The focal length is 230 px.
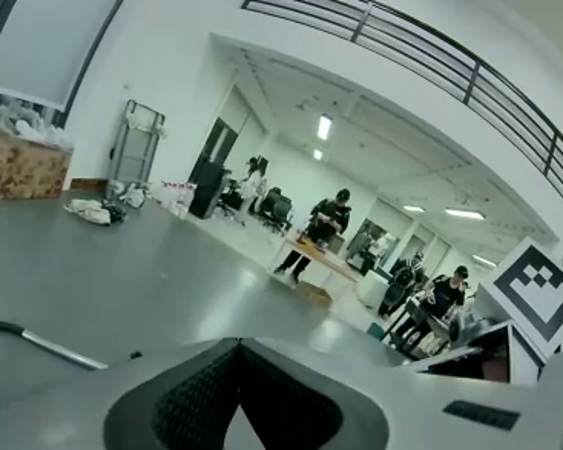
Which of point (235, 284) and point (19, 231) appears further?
point (235, 284)

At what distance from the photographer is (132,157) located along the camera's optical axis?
2.224 m

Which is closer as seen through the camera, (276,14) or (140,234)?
(140,234)

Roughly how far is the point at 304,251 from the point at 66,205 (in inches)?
99.15

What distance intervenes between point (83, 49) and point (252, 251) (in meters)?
3.788

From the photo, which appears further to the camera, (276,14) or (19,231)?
(276,14)

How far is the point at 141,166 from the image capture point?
7.947 feet

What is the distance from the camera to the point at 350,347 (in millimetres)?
2087

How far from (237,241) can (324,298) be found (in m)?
1.970

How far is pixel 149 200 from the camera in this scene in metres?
2.830

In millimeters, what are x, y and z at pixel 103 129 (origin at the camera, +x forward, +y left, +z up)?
(1776, 1715, 973)

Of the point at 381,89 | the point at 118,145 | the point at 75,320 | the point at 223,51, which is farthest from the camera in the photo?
the point at 223,51

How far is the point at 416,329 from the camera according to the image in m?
2.529

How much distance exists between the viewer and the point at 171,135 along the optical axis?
112.11 inches

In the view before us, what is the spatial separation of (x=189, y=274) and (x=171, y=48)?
2423 millimetres

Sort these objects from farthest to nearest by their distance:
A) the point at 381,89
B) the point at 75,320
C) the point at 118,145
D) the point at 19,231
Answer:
1. the point at 381,89
2. the point at 118,145
3. the point at 19,231
4. the point at 75,320

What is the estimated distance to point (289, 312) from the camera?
211.6cm

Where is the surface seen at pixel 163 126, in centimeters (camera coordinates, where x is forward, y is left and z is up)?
(250.3, 142.1, 124.4)

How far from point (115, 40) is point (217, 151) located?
3660mm

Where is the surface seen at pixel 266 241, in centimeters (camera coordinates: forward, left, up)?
(542.0, 35.0, -39.5)

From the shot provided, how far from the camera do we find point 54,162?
1282 millimetres

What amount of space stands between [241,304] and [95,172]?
2.029 meters

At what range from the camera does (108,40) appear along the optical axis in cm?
138.3
